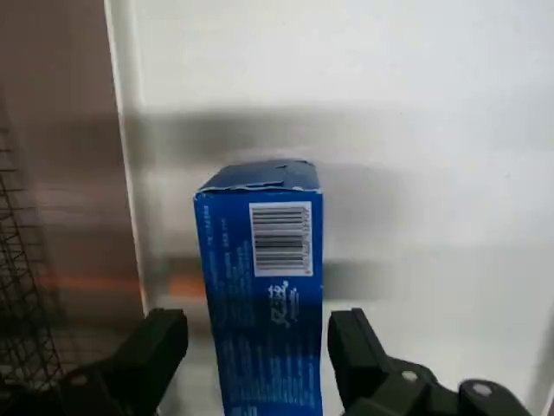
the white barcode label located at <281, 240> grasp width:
2.5cm
